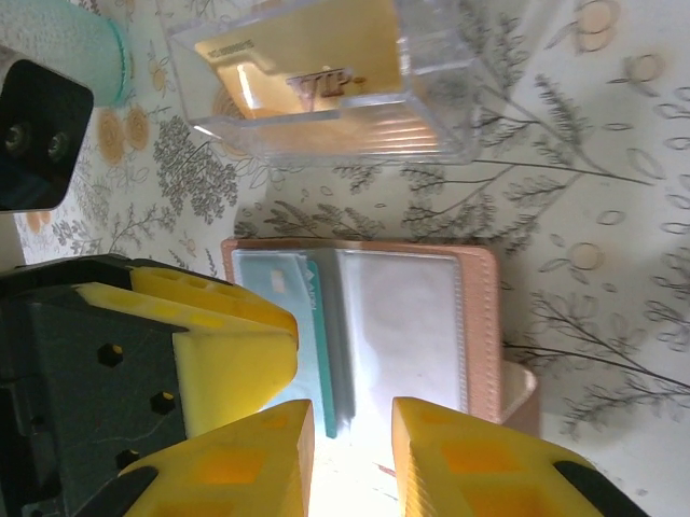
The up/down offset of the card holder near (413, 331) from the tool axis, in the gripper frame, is 2.2 cm down.
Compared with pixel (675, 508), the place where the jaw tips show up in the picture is higher.
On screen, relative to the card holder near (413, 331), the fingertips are lower.
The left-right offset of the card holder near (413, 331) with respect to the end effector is 2.4 cm to the right.
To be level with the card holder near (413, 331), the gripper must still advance 6.5 cm.
